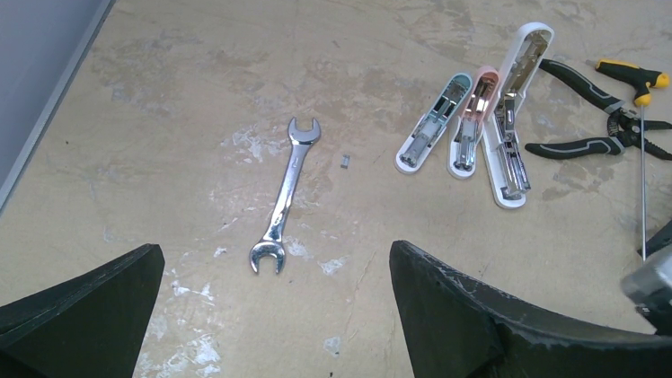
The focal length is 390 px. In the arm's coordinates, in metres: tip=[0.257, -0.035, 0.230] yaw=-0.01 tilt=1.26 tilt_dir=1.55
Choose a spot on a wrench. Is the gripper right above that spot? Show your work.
Wrench: at (268, 247)
Spot straight below the gripper: (277, 311)
Error right in the image ≈ -0.010 m
Error up in the image ≈ 0.058 m
Image right, in the arm's axes = (cos(yaw), sin(yaw)) = (cos(-0.01), sin(-0.01)) = (1.000, -0.010)
Image up, in the arm's axes = (-sin(yaw), cos(yaw)) = (0.010, 1.000)
Move = error right × image right + error up × image up = -0.010 × (1.000, -0.010) + 0.058 × (0.010, 1.000) = (-0.009, 0.058) m
New position = tip + move = (0.257, -0.035) + (-0.009, 0.058) = (0.248, 0.023) m
Length of the move = √((-0.009)² + 0.058²) = 0.059 m
Lined up (within 0.02 m)? 0.059 ≥ 0.02, so no
